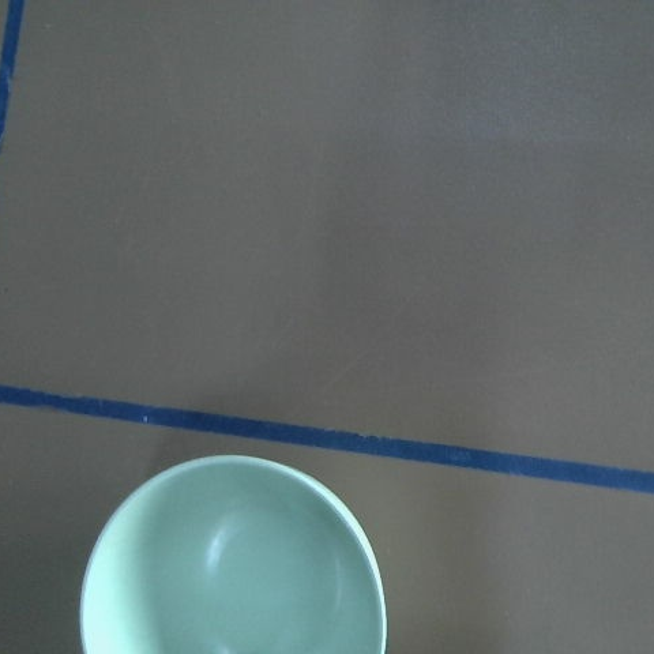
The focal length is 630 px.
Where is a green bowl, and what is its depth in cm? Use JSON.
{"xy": [232, 555], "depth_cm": 31.9}
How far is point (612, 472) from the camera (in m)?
0.305
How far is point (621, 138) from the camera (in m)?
0.312
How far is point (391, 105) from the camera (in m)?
0.327
